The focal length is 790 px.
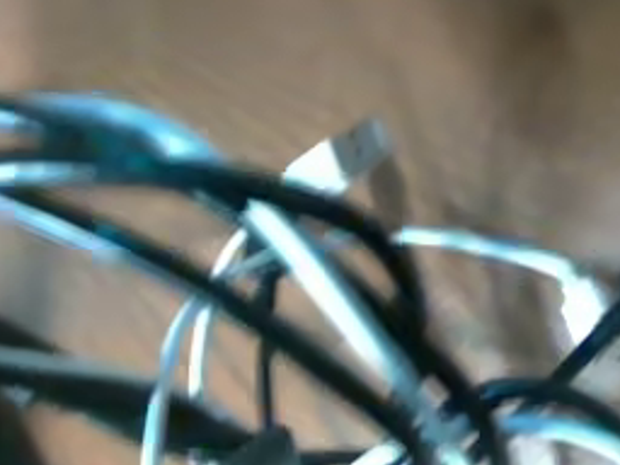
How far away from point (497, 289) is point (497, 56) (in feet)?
0.226

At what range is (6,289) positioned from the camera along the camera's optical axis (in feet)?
1.640

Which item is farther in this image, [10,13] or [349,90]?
[10,13]

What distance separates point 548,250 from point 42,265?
0.328 meters

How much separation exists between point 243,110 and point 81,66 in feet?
0.500

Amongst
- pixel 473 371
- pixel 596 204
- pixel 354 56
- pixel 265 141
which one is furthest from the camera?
pixel 265 141

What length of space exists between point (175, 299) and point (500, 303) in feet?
0.573

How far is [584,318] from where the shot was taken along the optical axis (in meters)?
0.199

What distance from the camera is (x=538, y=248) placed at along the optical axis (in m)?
0.212

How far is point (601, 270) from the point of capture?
19.6 centimetres

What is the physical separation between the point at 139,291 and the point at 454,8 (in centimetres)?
20.8

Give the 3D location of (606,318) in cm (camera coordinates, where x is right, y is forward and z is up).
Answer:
(7.1, 18.0, -2.1)

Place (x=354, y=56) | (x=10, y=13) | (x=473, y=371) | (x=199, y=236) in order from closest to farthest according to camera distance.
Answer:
(x=473, y=371) < (x=354, y=56) < (x=199, y=236) < (x=10, y=13)

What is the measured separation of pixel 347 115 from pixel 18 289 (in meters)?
0.283

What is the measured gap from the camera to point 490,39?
0.752 feet

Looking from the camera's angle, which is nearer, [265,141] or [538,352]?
[538,352]

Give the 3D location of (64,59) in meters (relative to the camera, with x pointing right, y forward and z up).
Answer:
(-0.130, 0.461, 0.095)

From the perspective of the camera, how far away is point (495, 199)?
8.84 inches

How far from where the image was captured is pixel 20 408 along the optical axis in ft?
1.555

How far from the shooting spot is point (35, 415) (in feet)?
1.508

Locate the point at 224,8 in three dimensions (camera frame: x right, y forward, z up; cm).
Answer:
(-3.4, 34.2, 9.4)

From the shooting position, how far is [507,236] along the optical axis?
221mm
